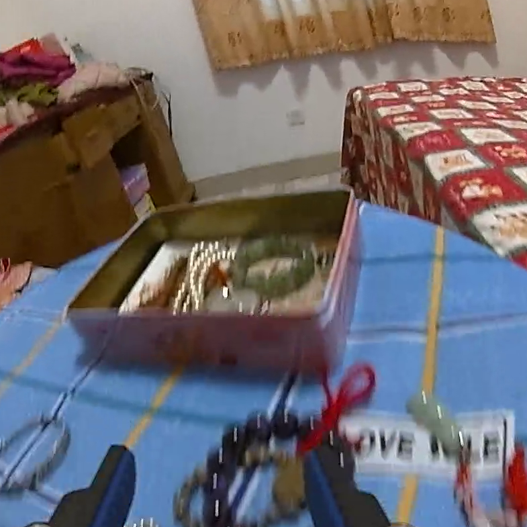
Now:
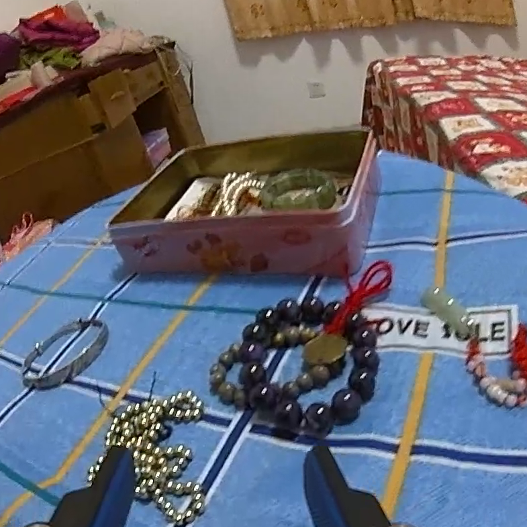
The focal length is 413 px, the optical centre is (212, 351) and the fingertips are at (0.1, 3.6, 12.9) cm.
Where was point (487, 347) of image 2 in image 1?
[478, 470]
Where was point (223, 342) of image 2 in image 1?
[188, 459]
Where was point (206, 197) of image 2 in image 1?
[173, 271]
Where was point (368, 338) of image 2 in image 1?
[345, 463]
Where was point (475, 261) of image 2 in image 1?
[469, 355]
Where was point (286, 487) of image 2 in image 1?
out of view
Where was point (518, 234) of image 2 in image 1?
[519, 319]
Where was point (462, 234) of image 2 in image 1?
[455, 318]
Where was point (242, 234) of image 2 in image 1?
[208, 330]
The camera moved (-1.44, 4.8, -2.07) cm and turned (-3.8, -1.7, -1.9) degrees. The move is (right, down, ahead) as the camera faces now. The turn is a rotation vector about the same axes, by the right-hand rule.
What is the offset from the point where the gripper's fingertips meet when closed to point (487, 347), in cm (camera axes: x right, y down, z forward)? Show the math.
In image 1: (478, 470)
Lens distortion: too large to triangulate
Depth ~ 17.1 cm
Right of the camera ~ 13.6 cm
Down from the camera ~ -0.2 cm
Offset = (right, down, depth) - fingertips = (13.6, -0.2, 17.1) - (0.1, 3.6, 12.9) = (13.5, -3.8, 4.2) cm
Is that point where the fingertips would close? no
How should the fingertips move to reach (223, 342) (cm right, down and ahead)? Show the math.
In image 1: (188, 459)
Lens distortion: small
With the camera's turn undone = (188, 459) rotated by (3.8, 1.7, 1.9) degrees = (197, 429)
Disparity in y = 429 - 342 = 87 px
Pixels from centre = 429 - 351 = 78 px
Depth = (focal length * move down - pixels from centre * move ahead) / disparity = (413 * 4.8 - 78 * (-2.07)) / 87 = (1982.4 - (-161.46)) / 87 = 2143.86 / 87 = 24.6 cm
Right of the camera = (x - centre x) * depth / focal length = (223 - 212) * 24.6 / 413 = 0.7 cm
Down from the camera = (y - centre y) * depth / focal length = (342 - 351) * 24.6 / 413 = -0.5 cm
Offset = (right, down, depth) - fingertips = (0.7, -0.5, 24.6) - (0.1, 3.6, 12.9) = (0.6, -4.1, 11.7) cm
Is that point where the fingertips would close? no
